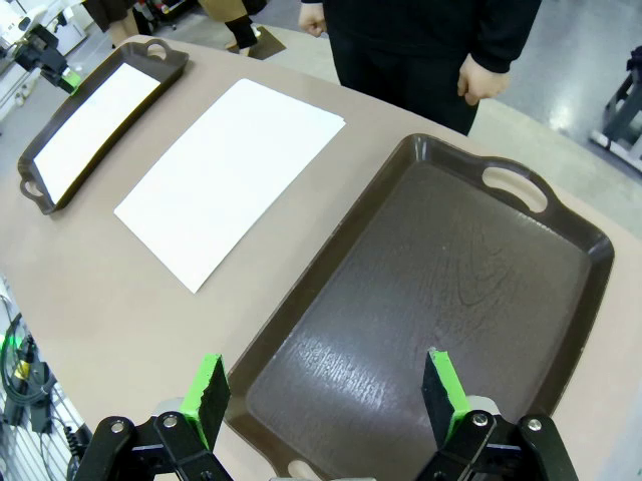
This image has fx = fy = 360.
Quick one: depth of pixel (37, 430)?
(a) 92.3 cm (b) 26.4 cm (c) 172.7 cm (d) 49.3 cm
-> (d) 49.3 cm
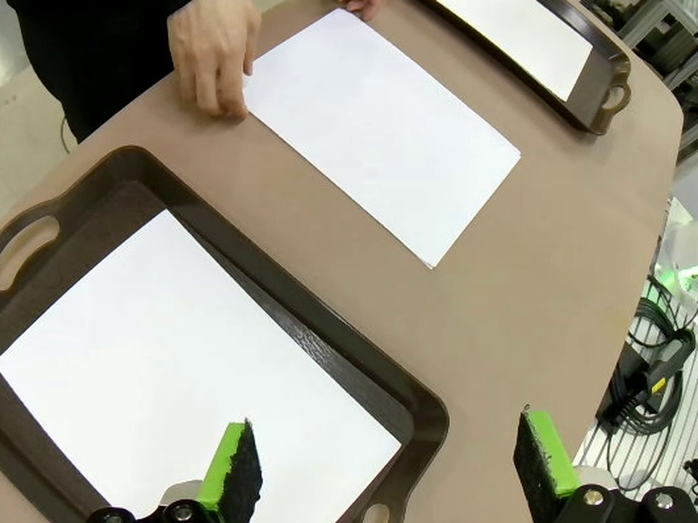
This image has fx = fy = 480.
Quick one: depth of pixel (0, 192)?
(a) 84.2 cm (b) 118.0 cm
-> (b) 118.0 cm
